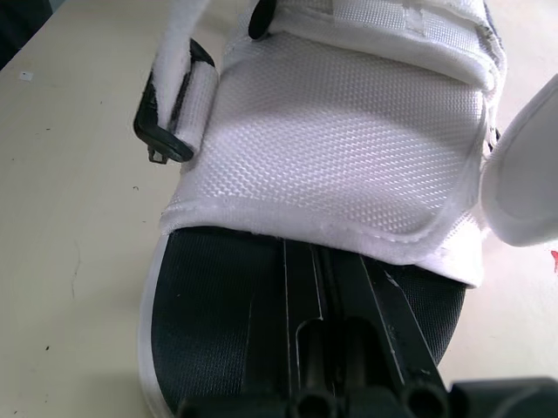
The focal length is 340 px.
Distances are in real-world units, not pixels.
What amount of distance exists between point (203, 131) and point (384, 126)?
0.151 ft

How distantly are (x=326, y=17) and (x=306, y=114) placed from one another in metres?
0.027

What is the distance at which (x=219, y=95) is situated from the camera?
3.49 inches

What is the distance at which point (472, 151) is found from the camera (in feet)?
0.304

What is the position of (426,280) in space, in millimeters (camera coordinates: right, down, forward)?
(37, 18, 86)

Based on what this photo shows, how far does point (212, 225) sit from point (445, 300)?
63 mm

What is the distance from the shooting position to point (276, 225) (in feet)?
0.243

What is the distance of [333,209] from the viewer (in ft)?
0.240

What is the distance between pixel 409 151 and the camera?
0.082m

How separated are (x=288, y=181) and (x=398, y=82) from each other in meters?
0.041

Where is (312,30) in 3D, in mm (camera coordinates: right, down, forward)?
(8, -48, 90)

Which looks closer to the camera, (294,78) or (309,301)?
(309,301)

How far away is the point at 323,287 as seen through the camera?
0.216ft

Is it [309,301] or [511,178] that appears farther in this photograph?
[511,178]

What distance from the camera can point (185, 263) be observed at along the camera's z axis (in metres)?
0.088

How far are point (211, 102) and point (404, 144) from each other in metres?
0.050

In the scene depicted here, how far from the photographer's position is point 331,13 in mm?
88

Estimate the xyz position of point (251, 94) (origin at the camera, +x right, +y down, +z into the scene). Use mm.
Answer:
(-8, -30, 89)

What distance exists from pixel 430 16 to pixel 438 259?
64 millimetres

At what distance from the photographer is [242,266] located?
0.085m

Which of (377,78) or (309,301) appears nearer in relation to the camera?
(309,301)
